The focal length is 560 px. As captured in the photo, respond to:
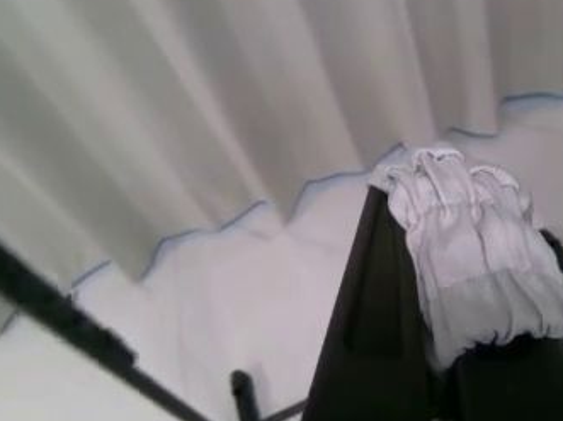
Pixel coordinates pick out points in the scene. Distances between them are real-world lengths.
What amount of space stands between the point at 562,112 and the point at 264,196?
811 millimetres

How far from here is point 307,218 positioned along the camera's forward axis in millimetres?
1437

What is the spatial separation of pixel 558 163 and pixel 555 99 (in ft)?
0.765

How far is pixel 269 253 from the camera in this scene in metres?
1.403

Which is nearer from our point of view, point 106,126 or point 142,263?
point 106,126

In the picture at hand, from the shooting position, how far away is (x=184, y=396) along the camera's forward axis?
1.237 m

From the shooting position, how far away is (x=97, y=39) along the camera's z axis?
111.4 centimetres

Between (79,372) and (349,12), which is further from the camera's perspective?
(79,372)

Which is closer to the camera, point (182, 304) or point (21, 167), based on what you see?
point (21, 167)

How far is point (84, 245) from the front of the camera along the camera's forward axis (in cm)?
147.7

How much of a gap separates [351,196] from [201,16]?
22.74 inches

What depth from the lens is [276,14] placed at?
114.0cm

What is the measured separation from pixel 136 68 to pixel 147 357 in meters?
0.652

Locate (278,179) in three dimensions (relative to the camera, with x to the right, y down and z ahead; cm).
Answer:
(-0.1, -7.8, 138.5)

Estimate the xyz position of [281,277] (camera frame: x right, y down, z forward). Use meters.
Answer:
(0.007, 0.162, 1.345)

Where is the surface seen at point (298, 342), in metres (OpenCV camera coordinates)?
(0.043, 0.289, 1.218)

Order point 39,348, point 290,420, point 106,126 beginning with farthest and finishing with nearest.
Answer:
point 39,348, point 106,126, point 290,420

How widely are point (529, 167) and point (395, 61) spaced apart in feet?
1.409

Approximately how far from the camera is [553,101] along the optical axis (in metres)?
1.388

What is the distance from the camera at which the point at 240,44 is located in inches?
46.69

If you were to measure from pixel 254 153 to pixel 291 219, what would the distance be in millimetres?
231

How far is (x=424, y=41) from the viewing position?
1177 millimetres

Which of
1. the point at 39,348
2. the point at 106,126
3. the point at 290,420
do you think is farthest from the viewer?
the point at 39,348
